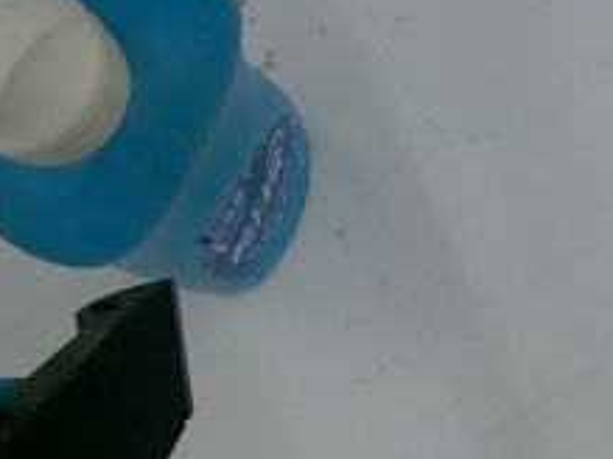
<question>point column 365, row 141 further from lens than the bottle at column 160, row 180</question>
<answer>yes</answer>
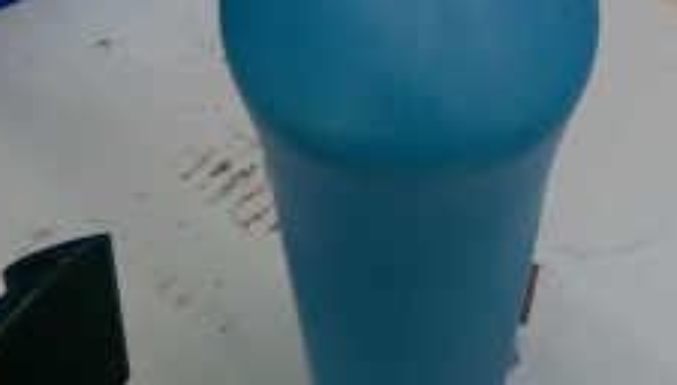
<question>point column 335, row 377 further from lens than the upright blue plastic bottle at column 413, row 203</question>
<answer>yes</answer>
